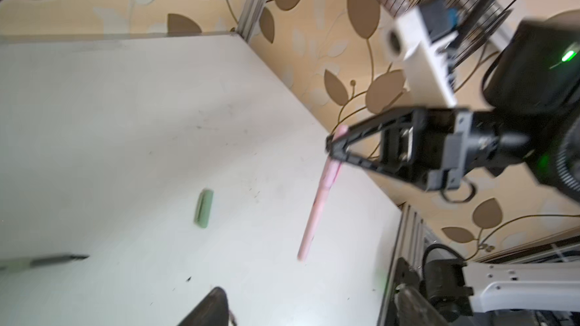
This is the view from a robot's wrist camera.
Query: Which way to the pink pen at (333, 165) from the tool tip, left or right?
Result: Confirmed: right.
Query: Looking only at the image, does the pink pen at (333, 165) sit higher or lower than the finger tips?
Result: In the image, the pink pen at (333, 165) appears higher than the finger tips.
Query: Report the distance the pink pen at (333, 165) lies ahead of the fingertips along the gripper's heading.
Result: Close to 13.7 centimeters.
